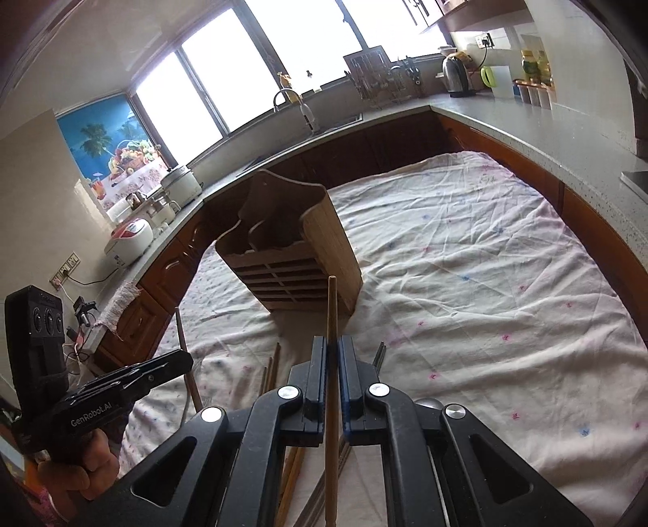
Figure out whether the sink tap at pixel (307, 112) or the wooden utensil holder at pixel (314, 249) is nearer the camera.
The wooden utensil holder.
